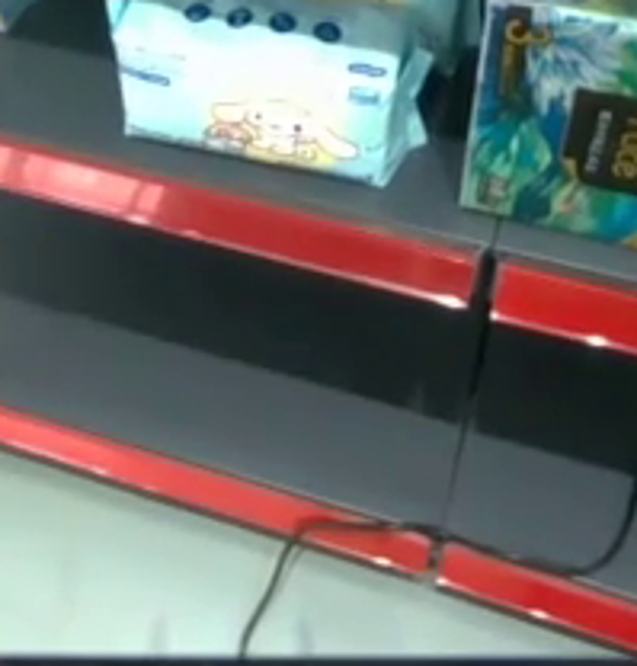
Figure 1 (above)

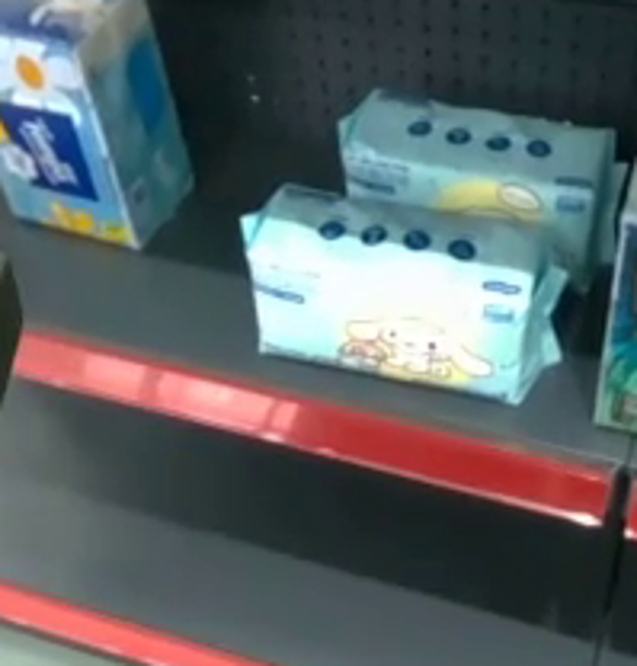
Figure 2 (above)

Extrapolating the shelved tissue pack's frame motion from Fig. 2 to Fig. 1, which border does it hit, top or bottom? Top.
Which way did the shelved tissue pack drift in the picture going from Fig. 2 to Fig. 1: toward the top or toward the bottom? Toward the top.
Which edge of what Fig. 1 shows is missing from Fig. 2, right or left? Right.
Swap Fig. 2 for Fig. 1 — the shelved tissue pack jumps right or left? Left.
